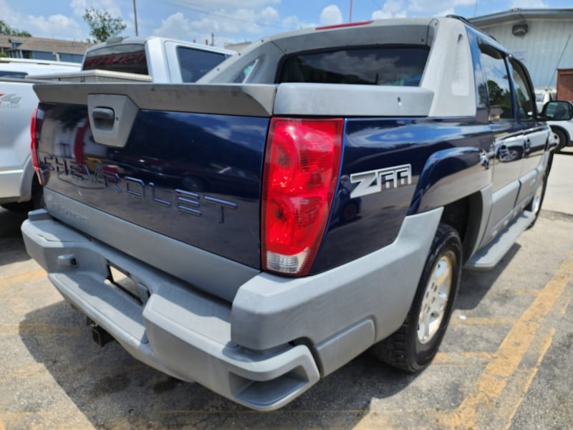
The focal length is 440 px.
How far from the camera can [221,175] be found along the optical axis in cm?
164

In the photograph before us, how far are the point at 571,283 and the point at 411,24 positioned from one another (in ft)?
9.50

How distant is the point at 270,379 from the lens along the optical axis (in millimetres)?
1489

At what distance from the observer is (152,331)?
171 centimetres

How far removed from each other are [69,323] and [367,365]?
2.10 m

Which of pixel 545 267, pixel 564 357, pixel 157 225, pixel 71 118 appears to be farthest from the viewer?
pixel 545 267

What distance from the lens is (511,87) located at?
3.57 meters

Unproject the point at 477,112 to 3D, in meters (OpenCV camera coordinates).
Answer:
(1.15, -0.62, 2.65)

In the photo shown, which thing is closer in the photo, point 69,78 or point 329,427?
point 329,427

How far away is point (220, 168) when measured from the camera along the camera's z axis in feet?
5.40

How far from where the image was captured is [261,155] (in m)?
1.54

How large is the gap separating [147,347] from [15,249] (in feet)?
11.8

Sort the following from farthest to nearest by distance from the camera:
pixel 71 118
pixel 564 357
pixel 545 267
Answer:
pixel 545 267
pixel 564 357
pixel 71 118

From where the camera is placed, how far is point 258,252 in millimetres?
1614

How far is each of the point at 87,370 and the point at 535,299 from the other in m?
3.44

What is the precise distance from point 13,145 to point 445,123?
397 cm

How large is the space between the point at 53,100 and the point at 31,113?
2.17 m

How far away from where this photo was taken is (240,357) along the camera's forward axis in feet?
4.96

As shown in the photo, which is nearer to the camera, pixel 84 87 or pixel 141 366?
pixel 84 87

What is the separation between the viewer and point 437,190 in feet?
7.05

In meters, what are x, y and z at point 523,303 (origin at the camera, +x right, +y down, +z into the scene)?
(1.94, 0.72, 3.60)

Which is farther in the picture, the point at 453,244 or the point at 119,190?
the point at 453,244

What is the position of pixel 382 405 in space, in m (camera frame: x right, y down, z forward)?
(0.51, 1.02, 2.35)
